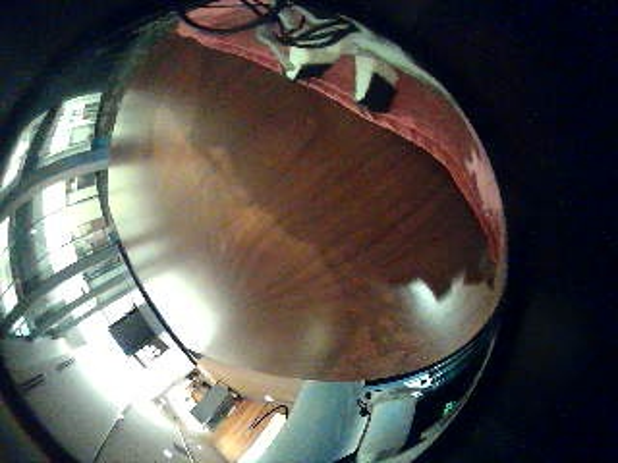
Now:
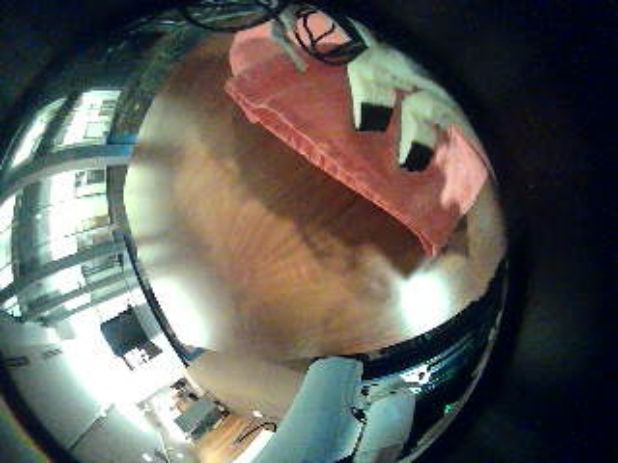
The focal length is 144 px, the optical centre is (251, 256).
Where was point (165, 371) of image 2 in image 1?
[177, 364]
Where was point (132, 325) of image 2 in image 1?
[139, 323]
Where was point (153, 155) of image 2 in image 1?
[128, 155]
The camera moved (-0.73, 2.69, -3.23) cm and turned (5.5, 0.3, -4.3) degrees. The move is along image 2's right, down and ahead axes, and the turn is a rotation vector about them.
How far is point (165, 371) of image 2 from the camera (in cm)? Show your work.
In image 1: (177, 364)
Lens distortion: too large to triangulate
Estimated depth: about 480.1 cm
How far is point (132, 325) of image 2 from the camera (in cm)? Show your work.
In image 1: (139, 323)
Lens distortion: too large to triangulate
Estimated depth: about 327.6 cm
